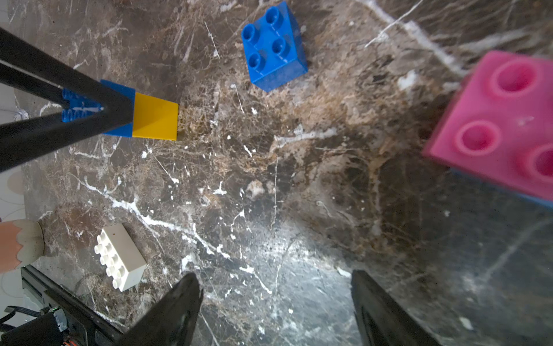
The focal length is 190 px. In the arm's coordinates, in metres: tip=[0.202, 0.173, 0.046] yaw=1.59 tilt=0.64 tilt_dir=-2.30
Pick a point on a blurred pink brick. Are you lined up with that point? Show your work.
Blurred pink brick: at (503, 125)
Going straight down, the gripper lands at: (304, 251)
Offset right in the image: about 0.074 m
Offset up in the image: about 0.066 m
Image right, in the arm's axes = (cos(yaw), sin(yaw)) = (cos(1.59), sin(1.59)) = (-0.019, 1.000)
Image up, in the arm's axes = (-sin(yaw), cos(yaw)) = (-1.000, -0.019)
Move = offset right * image right + offset up * image up = 0.074 * (-0.019, 1.000) + 0.066 * (-1.000, -0.019) = (-0.067, 0.073) m
Target = tip + move = (0.202, 0.173) + (-0.067, 0.073) = (0.135, 0.246) m
Distance to move = sqrt((-0.067)^2 + 0.073^2) = 0.099 m
Lined up (within 0.02 m)? 0.099 >= 0.02, so no
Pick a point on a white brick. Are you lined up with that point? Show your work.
White brick: at (120, 257)
Going straight down, the gripper lands at: (304, 251)
Offset right in the image: about -0.204 m
Offset up in the image: about -0.042 m
Image right, in the arm's axes = (cos(yaw), sin(yaw)) = (cos(1.59), sin(1.59)) = (-0.019, 1.000)
Image up, in the arm's axes = (-sin(yaw), cos(yaw)) = (-1.000, -0.019)
Move = offset right * image right + offset up * image up = -0.204 * (-0.019, 1.000) + (-0.042) * (-1.000, -0.019) = (0.046, -0.203) m
Target = tip + move = (0.202, 0.173) + (0.046, -0.203) = (0.248, -0.030) m
Distance to move = sqrt(0.046^2 + (-0.203)^2) = 0.208 m
Lined up (within 0.02 m)? 0.208 >= 0.02, so no
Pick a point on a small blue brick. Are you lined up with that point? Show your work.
Small blue brick: at (274, 45)
Going straight down, the gripper lands at: (304, 251)
Offset right in the image: about -0.010 m
Offset up in the image: about 0.115 m
Image right, in the arm's axes = (cos(yaw), sin(yaw)) = (cos(1.59), sin(1.59)) = (-0.019, 1.000)
Image up, in the arm's axes = (-sin(yaw), cos(yaw)) = (-1.000, -0.019)
Move = offset right * image right + offset up * image up = -0.010 * (-0.019, 1.000) + 0.115 * (-1.000, -0.019) = (-0.115, -0.012) m
Target = tip + move = (0.202, 0.173) + (-0.115, -0.012) = (0.087, 0.161) m
Distance to move = sqrt((-0.115)^2 + (-0.012)^2) = 0.116 m
Lined up (within 0.02 m)? 0.116 >= 0.02, so no
